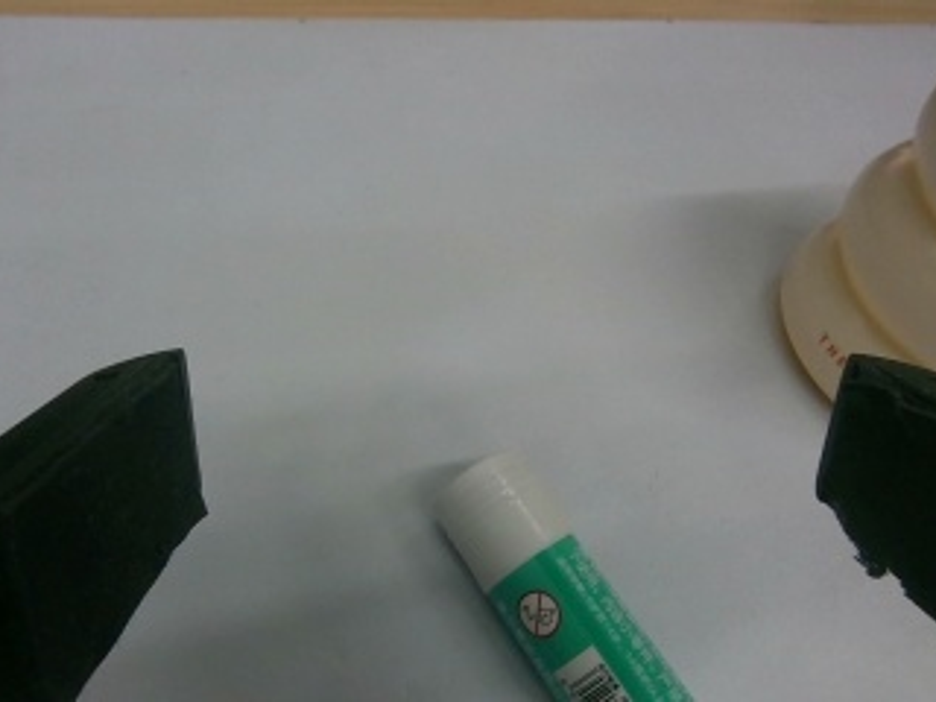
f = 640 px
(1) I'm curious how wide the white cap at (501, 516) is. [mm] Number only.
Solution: 26
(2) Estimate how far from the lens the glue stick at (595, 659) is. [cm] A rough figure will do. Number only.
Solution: 13
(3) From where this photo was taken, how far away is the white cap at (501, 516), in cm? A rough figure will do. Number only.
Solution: 15
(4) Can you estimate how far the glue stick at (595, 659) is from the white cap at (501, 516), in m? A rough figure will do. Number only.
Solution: 0.04
